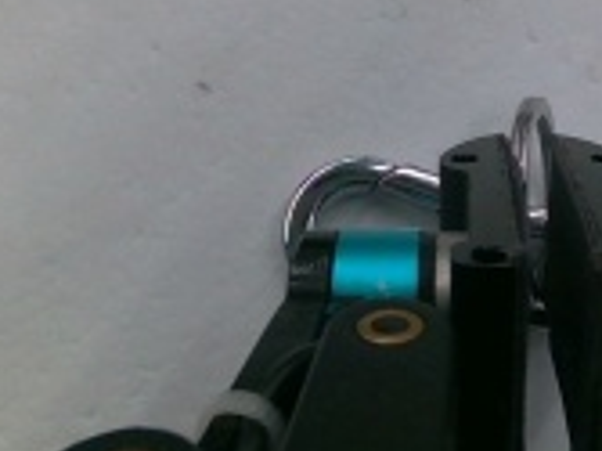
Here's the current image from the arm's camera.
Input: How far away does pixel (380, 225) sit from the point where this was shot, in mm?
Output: 118
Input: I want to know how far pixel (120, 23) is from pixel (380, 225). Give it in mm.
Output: 57
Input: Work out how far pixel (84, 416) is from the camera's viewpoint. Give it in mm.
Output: 124
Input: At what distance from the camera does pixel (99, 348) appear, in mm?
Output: 126
